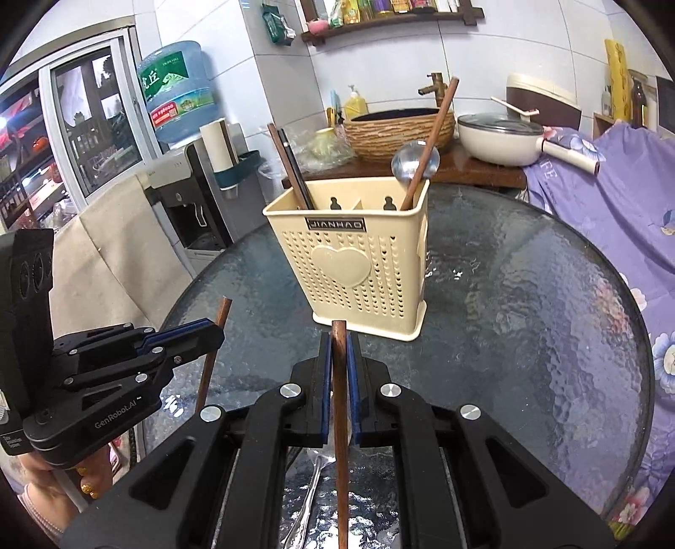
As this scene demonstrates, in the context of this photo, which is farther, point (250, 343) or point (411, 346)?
point (250, 343)

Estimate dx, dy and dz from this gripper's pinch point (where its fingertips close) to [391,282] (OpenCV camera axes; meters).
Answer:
(0.046, -0.027, 0.094)

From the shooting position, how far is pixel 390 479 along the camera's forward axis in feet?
0.528

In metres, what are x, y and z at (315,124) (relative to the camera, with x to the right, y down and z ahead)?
(-0.097, -0.653, 1.015)

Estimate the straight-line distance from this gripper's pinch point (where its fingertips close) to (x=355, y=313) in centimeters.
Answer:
15.3

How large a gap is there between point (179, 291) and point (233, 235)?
1.366ft

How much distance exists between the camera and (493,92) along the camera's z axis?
28.36 inches

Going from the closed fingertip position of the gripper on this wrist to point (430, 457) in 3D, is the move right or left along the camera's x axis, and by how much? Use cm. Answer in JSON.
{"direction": "right", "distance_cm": 2.2}

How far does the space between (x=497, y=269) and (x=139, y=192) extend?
3.848 feet

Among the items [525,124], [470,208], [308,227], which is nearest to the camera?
[308,227]

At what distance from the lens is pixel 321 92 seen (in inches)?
39.61

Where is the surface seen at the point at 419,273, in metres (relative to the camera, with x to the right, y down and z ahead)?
(0.073, 0.001, 0.222)

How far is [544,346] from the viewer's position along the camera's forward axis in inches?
8.22

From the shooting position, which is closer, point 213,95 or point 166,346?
point 166,346

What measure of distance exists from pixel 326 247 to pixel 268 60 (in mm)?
904

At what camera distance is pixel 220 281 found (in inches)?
17.58

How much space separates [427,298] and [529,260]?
18.1 cm

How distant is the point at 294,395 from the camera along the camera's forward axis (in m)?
0.077

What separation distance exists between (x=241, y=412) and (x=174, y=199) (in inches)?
39.92

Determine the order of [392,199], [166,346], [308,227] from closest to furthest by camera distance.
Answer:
[166,346]
[308,227]
[392,199]

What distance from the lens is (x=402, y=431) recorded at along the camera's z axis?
0.199 ft

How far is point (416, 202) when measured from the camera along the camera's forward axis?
21.7 centimetres

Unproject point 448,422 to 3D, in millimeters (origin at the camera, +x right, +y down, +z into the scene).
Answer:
(35, 48, 67)

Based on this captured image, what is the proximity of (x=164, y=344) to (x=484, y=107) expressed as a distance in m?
1.206

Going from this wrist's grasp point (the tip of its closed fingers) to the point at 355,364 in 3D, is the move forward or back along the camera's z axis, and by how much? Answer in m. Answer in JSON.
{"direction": "back", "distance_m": 0.033}

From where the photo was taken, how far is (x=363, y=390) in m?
0.082

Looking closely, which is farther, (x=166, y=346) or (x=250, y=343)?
(x=250, y=343)
